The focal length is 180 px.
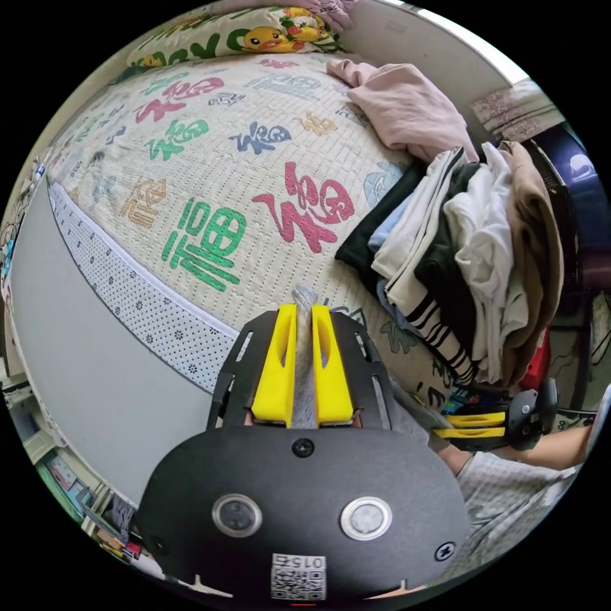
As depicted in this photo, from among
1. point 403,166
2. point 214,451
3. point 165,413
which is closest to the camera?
point 214,451

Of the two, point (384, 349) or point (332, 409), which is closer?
point (332, 409)

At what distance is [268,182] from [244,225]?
8.7 centimetres

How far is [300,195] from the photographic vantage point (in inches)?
10.00

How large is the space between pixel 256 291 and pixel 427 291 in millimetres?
232

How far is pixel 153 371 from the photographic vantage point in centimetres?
20.2

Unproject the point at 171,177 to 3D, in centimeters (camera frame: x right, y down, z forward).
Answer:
(-23.3, -22.9, 20.3)

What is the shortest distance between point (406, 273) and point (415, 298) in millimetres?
36

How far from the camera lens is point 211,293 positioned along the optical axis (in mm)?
230

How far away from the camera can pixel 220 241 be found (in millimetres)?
231

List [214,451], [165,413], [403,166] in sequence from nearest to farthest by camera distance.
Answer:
[214,451], [165,413], [403,166]

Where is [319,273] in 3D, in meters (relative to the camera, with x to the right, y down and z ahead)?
(0.020, -0.056, 0.263)

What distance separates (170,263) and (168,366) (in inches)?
5.95

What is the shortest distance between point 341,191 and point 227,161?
0.21m

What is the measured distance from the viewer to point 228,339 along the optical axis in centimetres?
23.2

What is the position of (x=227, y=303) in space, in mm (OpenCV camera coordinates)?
(-109, -10, 235)

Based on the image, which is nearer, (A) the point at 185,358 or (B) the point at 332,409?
(B) the point at 332,409

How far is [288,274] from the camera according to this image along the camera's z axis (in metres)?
0.25

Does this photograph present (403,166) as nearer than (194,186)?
No

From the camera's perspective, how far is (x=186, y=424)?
21.1 cm

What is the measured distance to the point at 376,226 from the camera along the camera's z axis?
0.26 meters

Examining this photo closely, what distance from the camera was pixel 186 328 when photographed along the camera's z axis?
0.22 meters

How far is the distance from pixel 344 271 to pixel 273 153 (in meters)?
0.25
